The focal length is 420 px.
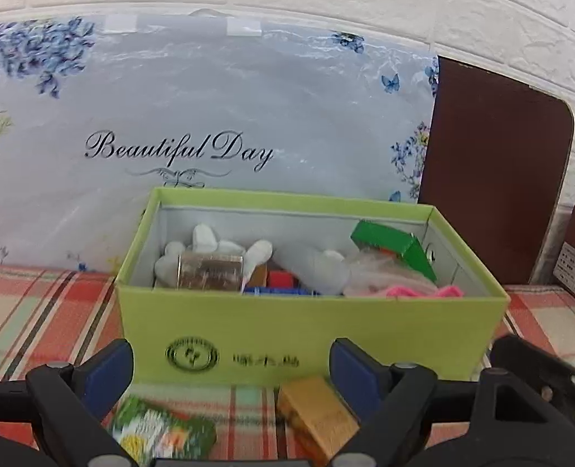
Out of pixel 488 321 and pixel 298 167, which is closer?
pixel 488 321

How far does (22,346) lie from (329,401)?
0.792 ft

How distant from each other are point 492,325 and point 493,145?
210 millimetres

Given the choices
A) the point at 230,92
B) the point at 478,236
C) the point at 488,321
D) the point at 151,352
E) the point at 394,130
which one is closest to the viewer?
the point at 151,352

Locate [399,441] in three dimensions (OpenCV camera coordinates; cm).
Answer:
(2.2, 3.8, 6.8)

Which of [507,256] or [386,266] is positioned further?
[507,256]

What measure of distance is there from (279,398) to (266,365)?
0.082 ft

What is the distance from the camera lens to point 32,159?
1.104 feet

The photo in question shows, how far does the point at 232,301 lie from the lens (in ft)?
0.802

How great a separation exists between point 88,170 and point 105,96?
2.88 inches

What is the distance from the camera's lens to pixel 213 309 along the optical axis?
246 mm

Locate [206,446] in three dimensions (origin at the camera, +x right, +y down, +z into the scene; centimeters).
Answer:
(-4.6, 12.9, 22.3)

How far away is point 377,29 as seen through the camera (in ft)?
1.175

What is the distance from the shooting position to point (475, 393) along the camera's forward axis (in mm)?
89

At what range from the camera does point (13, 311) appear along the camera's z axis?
309mm

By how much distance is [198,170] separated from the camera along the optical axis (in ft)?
1.216

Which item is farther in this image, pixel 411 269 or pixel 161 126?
pixel 161 126

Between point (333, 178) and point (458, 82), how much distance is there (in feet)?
0.532

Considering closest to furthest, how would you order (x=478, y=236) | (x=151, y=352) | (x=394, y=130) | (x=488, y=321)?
(x=151, y=352)
(x=488, y=321)
(x=394, y=130)
(x=478, y=236)

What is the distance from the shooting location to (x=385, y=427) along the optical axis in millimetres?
73

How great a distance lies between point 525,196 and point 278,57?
322 millimetres

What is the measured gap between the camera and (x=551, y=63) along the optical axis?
39.1cm

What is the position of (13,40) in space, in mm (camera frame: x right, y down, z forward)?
(-243, -181, 287)
